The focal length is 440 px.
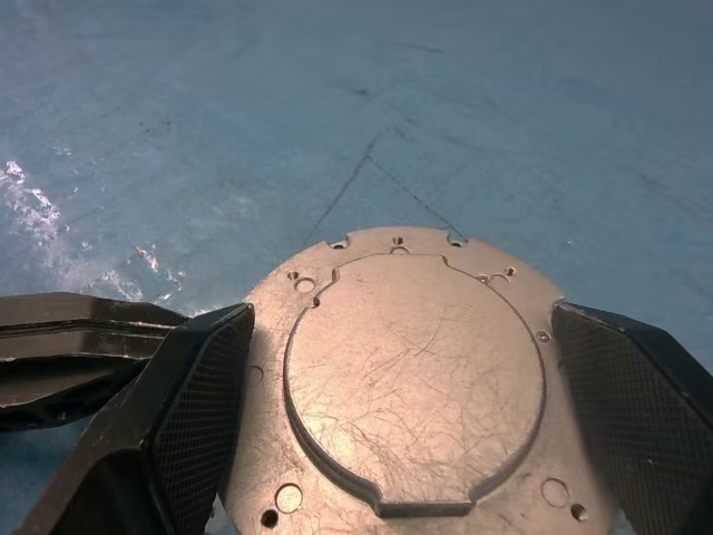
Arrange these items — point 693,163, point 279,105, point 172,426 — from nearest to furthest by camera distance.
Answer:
1. point 172,426
2. point 693,163
3. point 279,105

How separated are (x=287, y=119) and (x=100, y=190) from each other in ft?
0.33

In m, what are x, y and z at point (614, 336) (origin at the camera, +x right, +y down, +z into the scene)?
(0.046, 0.012, 0.077)

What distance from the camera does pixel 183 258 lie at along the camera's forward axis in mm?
180

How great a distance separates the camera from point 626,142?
213 millimetres

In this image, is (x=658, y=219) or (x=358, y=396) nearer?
(x=358, y=396)

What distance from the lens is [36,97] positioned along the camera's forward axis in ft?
0.86

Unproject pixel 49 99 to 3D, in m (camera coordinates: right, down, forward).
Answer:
(-0.182, -0.102, 0.261)

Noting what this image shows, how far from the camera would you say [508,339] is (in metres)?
0.09

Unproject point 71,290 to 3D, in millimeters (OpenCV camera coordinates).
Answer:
(-110, 8, 172)

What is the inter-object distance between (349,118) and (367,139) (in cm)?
2.1

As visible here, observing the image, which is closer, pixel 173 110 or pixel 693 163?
pixel 693 163

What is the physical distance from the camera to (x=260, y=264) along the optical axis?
176 mm

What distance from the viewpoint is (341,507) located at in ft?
0.25

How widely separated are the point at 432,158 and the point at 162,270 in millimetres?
132

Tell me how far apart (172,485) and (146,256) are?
0.454ft

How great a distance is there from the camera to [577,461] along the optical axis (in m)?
0.08

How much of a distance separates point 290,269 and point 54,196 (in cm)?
15.9

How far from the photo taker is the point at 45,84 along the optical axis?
272mm

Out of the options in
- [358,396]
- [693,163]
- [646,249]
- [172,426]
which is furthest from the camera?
[693,163]

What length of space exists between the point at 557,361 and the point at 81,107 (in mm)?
281

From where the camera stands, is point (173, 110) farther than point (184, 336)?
Yes

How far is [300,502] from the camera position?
77 mm
